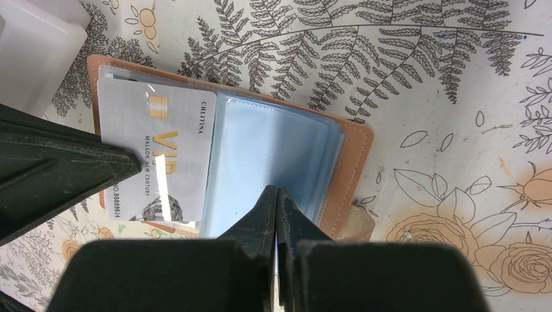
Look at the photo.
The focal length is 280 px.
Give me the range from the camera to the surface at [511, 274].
5.1 in
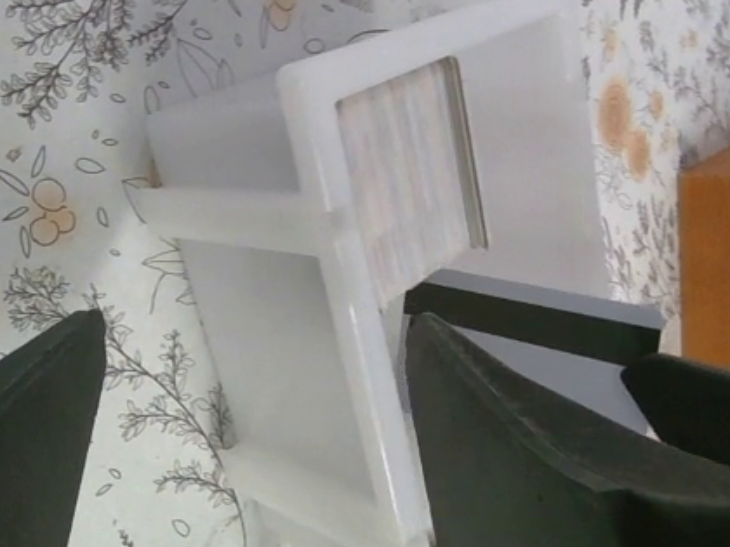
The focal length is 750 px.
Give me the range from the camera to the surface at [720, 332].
20.8 in
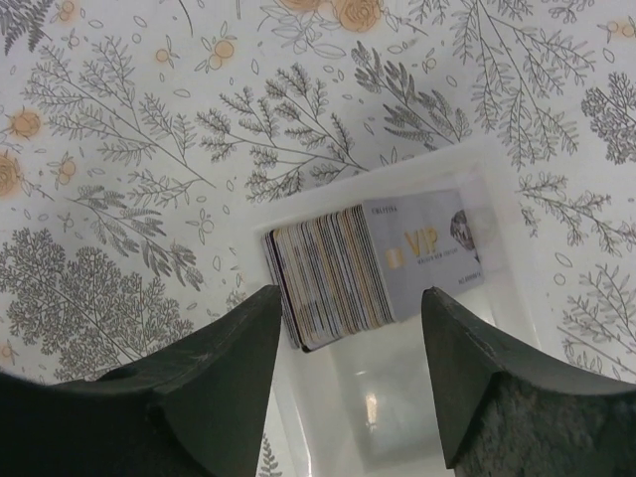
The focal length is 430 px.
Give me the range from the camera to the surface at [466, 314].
4.3 in
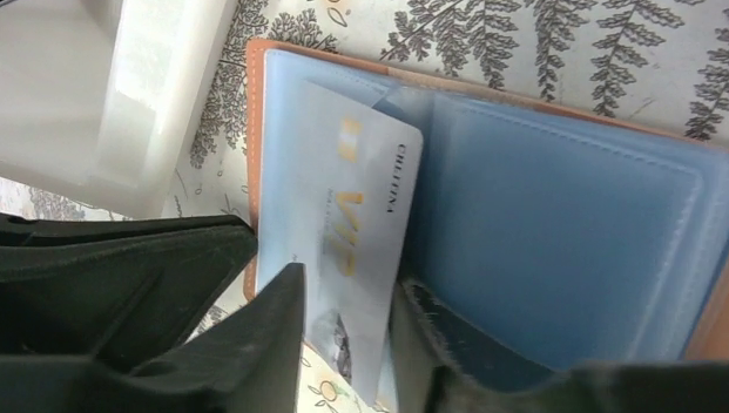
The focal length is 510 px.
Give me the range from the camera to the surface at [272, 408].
3.2 in
